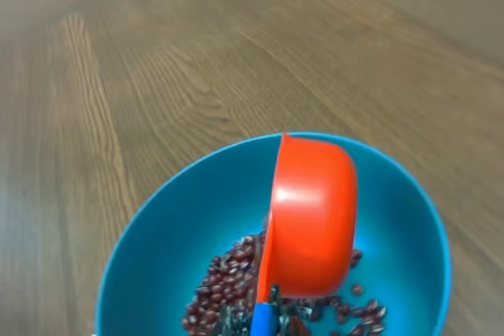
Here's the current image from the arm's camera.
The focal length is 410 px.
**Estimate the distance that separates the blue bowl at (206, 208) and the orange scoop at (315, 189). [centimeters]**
14.2 cm

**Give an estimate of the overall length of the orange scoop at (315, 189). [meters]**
0.055 m

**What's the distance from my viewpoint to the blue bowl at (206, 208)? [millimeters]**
260 mm

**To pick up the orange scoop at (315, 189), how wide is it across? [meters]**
0.029 m

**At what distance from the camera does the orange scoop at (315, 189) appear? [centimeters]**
13.1 cm

